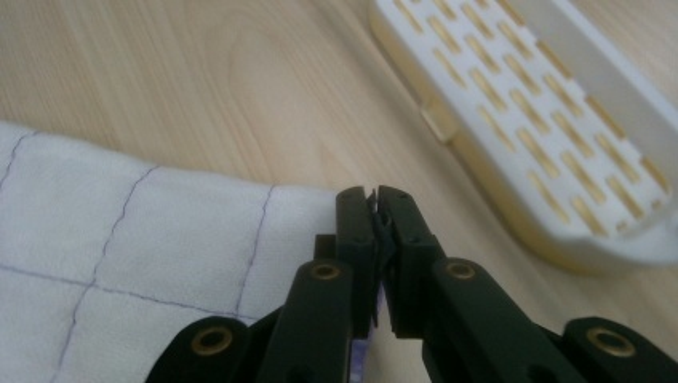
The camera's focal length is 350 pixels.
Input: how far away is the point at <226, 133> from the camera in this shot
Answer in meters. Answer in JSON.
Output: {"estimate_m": 0.141}
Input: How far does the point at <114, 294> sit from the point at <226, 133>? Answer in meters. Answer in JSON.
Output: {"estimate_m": 0.071}
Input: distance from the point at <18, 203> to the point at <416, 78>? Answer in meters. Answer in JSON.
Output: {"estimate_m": 0.160}
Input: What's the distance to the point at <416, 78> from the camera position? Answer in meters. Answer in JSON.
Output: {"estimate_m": 0.146}
